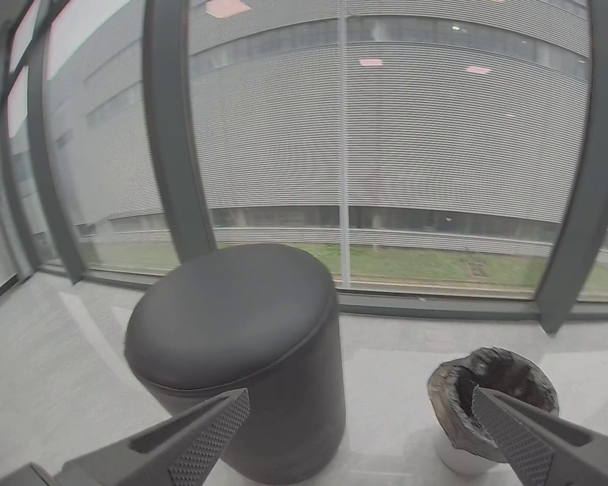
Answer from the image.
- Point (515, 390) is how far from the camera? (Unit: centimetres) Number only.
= 31.2
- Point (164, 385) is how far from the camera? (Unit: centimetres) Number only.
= 21.4
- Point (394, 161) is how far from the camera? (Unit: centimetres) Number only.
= 70.6
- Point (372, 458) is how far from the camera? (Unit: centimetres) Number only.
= 40.0
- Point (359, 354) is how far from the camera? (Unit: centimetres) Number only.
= 67.1
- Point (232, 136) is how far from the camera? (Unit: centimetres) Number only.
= 83.9
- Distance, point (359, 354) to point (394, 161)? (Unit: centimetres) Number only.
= 61.3
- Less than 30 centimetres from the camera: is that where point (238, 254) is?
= Nope
